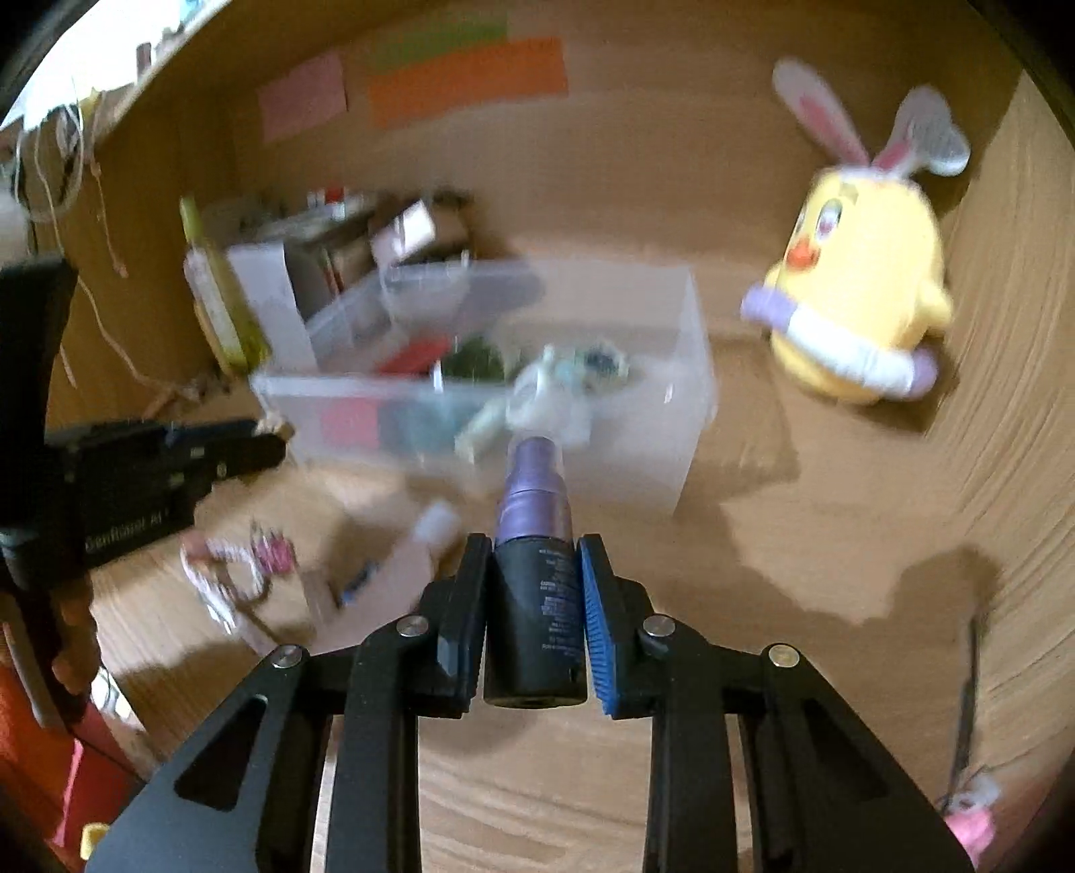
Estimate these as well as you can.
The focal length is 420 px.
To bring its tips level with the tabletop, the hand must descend 2.4 inches.
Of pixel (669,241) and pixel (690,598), pixel (690,598) is lower.
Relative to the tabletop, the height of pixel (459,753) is 0.0 inches.
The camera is 7.0 inches above the tabletop.
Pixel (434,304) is 1.8 inches above the tabletop.
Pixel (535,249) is 2.1 inches above the tabletop.
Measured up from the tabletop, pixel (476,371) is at 1.7 inches.
